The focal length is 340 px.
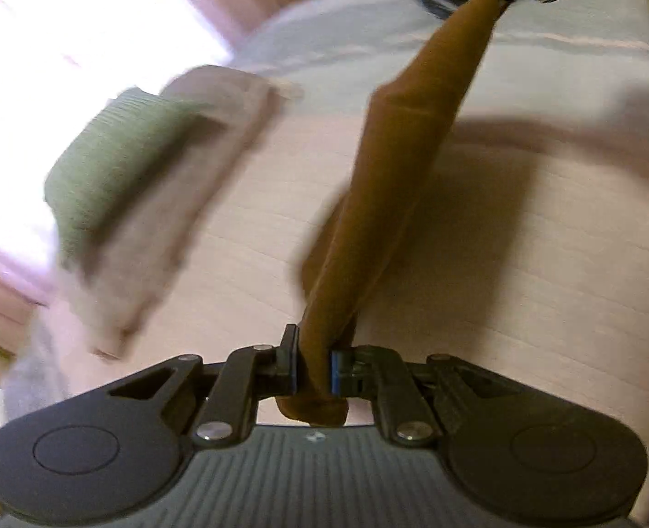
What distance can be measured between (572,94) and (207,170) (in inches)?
25.86

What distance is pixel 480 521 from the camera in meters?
0.038

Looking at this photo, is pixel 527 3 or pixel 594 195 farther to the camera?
pixel 527 3

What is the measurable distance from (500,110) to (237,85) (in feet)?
1.868

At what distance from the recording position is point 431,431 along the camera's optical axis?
62 mm

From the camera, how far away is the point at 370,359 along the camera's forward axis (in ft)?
0.323

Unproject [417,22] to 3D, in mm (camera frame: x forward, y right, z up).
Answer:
(612, 215, 549)

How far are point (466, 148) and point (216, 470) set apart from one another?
417 mm

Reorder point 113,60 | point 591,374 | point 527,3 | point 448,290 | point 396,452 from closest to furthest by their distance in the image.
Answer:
point 396,452
point 591,374
point 448,290
point 527,3
point 113,60

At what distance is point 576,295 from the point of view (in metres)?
0.234

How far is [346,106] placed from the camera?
57.0 centimetres

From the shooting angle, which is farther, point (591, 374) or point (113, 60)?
point (113, 60)

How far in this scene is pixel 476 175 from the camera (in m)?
0.350

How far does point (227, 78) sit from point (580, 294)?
78.1cm

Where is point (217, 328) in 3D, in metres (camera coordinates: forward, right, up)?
(0.472, -0.155, -0.094)

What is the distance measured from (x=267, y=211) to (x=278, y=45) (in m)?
0.806

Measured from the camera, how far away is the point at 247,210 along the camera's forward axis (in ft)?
1.878

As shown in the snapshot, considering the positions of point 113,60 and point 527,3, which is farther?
point 113,60

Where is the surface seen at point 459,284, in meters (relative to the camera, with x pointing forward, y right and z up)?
(0.305, 0.127, -0.019)

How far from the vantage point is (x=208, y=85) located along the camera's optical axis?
2.209 ft

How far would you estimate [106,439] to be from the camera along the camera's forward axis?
5.2 cm

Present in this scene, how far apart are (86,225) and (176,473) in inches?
26.16

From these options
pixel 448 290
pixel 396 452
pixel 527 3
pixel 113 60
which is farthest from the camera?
pixel 113 60
